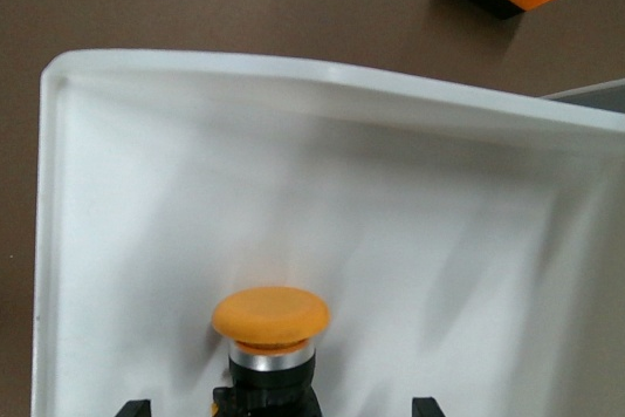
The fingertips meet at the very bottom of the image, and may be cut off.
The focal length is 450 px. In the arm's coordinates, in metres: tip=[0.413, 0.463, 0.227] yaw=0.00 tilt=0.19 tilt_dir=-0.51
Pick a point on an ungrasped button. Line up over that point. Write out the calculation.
Ungrasped button: at (270, 357)
Spot straight below the gripper: (282, 407)
Offset right in the image ≈ -0.005 m
Offset up in the image ≈ 0.027 m
Image right, in the arm's axes = (cos(yaw), sin(yaw)) = (cos(0.00), sin(0.00)) = (1.000, 0.000)
Image up, in the arm's axes = (-sin(yaw), cos(yaw)) = (0.000, 1.000)
Move = offset right × image right + offset up × image up = -0.005 × (1.000, 0.000) + 0.027 × (0.000, 1.000) = (-0.005, 0.027) m
Goal = tip + move = (0.413, 0.463) + (-0.005, 0.027) = (0.408, 0.490) m
Distance to move = √((-0.005)² + 0.027²) = 0.027 m
Lined up before the move (within 0.02 m)? 0.027 ≥ 0.02, so no
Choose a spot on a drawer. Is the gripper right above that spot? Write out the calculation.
Drawer: at (111, 193)
Spot straight below the gripper: (282, 407)
Offset right in the image ≈ -0.053 m
Offset up in the image ≈ 0.077 m
Image right, in the arm's axes = (cos(yaw), sin(yaw)) = (cos(0.00), sin(0.00)) = (1.000, 0.000)
Image up, in the arm's axes = (-sin(yaw), cos(yaw)) = (0.000, 1.000)
Move = offset right × image right + offset up × image up = -0.053 × (1.000, 0.000) + 0.077 × (0.000, 1.000) = (-0.053, 0.077) m
Goal = tip + move = (0.413, 0.463) + (-0.053, 0.077) = (0.360, 0.540) m
Distance to move = √((-0.053)² + 0.077²) = 0.093 m
Lined up (within 0.02 m)? 0.093 ≥ 0.02, so no
